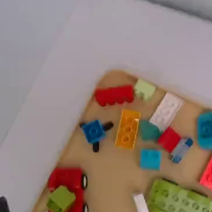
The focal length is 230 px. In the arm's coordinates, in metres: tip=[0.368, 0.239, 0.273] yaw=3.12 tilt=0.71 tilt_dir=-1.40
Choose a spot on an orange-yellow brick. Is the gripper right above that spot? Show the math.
Orange-yellow brick: pixel (127, 129)
Spot straight below the gripper: (145, 188)
Offset right in the image ≈ -0.026 m
Offset up in the image ≈ 0.097 m
Image right, in the arm's axes = (cos(yaw), sin(yaw)) = (cos(3.12), sin(3.12)) = (-1.000, 0.022)
Image up, in the arm's axes = (-sin(yaw), cos(yaw)) = (-0.022, -1.000)
Move = offset right × image right + offset up × image up = -0.026 × (-1.000, 0.022) + 0.097 × (-0.022, -1.000) = (0.024, -0.098) m
New position = tip + move = (0.368, 0.239) + (0.024, -0.098) = (0.392, 0.141) m
Distance to move = √(0.024² + (-0.098)²) = 0.101 m
Lined up (within 0.02 m)? 0.101 ≥ 0.02, so no
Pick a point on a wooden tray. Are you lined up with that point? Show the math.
Wooden tray: pixel (111, 189)
Spot straight below the gripper: (145, 188)
Offset right in the image ≈ -0.058 m
Offset up in the image ≈ -0.001 m
Image right, in the arm's axes = (cos(yaw), sin(yaw)) = (cos(3.12), sin(3.12)) = (-1.000, 0.022)
Image up, in the arm's axes = (-sin(yaw), cos(yaw)) = (-0.022, -1.000)
Move = offset right × image right + offset up × image up = -0.058 × (-1.000, 0.022) + (-0.001) × (-0.022, -1.000) = (0.058, 0.000) m
New position = tip + move = (0.368, 0.239) + (0.058, 0.000) = (0.426, 0.239) m
Distance to move = √(0.058² + 0.000²) = 0.058 m
Lined up (within 0.02 m)? 0.058 ≥ 0.02, so no
